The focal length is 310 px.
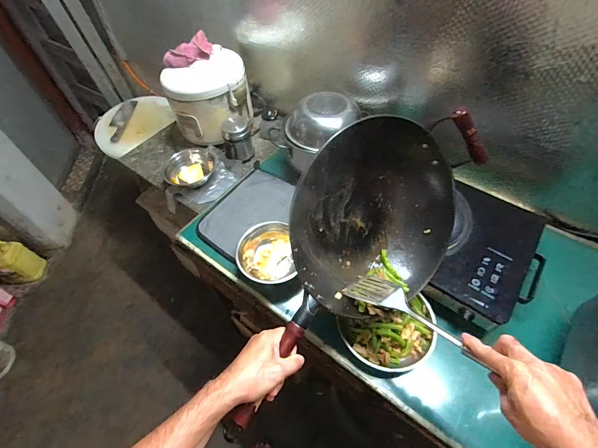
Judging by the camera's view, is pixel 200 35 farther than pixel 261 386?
Yes

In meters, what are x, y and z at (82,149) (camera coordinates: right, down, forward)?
(-1.685, -0.584, 2.318)

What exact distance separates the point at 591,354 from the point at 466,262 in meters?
0.233

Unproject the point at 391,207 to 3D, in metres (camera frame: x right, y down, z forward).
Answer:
(0.188, -0.037, 0.656)

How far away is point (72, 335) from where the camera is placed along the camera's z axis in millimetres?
1549

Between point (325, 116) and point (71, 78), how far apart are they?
7.764 feet

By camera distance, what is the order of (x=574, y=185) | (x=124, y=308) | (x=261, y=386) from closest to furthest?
(x=261, y=386) → (x=574, y=185) → (x=124, y=308)

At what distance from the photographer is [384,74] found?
32.82 inches

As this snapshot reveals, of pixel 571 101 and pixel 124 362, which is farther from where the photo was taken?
pixel 124 362

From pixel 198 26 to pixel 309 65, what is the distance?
21.53 inches

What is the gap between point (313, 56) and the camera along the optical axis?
921 millimetres

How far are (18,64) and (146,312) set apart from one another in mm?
1789

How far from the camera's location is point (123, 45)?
1556 mm

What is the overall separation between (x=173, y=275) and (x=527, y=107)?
1613mm

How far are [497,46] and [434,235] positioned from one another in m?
0.411

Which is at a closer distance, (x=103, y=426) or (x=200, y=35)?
(x=200, y=35)

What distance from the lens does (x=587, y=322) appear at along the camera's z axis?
57.2cm

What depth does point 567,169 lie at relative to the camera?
2.516ft

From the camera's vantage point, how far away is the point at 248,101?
41.28 inches

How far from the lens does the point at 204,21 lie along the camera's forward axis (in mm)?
1140

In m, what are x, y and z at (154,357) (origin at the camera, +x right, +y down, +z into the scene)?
(-0.697, 0.635, 1.479)

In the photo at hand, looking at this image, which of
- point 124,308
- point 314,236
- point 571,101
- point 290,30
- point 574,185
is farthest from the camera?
point 124,308

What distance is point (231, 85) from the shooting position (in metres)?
0.917
